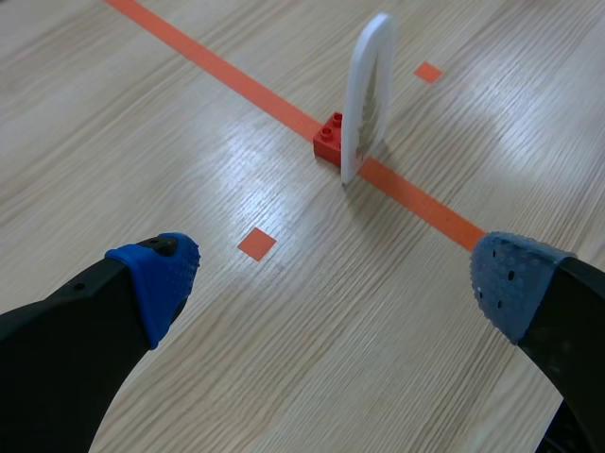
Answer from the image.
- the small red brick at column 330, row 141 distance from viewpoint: 0.277 m
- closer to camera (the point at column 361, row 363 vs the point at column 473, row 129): the point at column 361, row 363
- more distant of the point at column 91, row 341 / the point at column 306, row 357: the point at column 306, row 357
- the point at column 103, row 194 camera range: 0.284 m
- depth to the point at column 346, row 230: 0.265 m
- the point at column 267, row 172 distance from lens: 0.287 m
